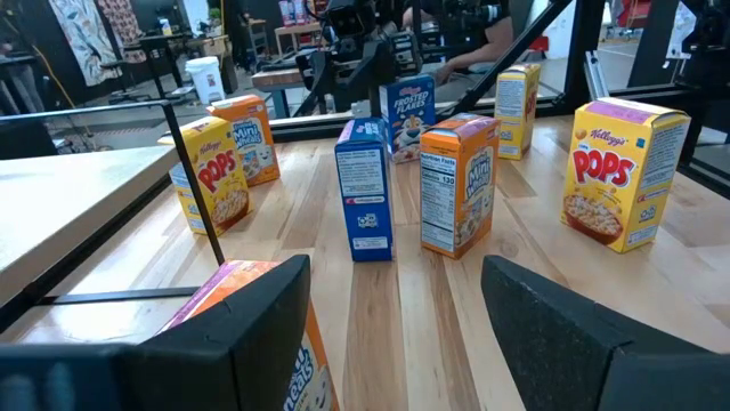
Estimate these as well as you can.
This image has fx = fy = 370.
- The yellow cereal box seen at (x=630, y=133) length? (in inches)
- 5.1 in.
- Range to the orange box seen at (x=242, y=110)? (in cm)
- 52.1 cm.
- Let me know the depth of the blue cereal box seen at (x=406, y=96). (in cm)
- 54.2 cm.
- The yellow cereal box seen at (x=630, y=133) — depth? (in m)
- 0.299 m.
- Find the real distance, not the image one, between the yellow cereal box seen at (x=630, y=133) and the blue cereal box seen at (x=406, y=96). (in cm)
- 30.8 cm.
